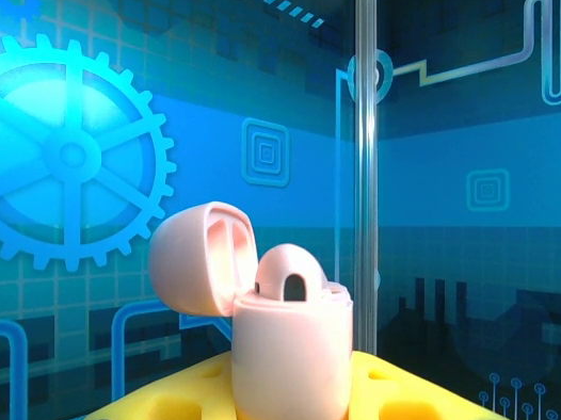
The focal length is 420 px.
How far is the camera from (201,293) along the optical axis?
0.070 m

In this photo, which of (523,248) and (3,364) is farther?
(523,248)

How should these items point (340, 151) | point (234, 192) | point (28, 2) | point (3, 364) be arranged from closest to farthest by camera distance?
point (3, 364), point (28, 2), point (234, 192), point (340, 151)

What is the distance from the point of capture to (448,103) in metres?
0.810

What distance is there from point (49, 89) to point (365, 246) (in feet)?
2.153

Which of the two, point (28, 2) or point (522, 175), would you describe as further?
point (522, 175)

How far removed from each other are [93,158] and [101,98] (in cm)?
8.1

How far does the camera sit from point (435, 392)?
0.228 feet

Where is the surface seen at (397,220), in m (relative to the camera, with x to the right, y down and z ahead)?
(0.250, 0.022, 0.885)

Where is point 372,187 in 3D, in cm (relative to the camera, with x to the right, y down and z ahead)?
(20.3, -5.0, 91.4)

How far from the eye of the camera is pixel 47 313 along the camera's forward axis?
0.499 metres

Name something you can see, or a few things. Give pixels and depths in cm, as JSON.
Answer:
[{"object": "pale pink charging case", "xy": [289, 366], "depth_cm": 6.0}]

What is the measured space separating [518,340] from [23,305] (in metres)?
0.760

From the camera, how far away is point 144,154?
59.5 centimetres

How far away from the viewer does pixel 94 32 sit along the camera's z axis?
554mm

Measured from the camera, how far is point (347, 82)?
3.027 ft

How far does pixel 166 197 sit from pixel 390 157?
505 millimetres

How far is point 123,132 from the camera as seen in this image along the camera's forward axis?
57.5 cm
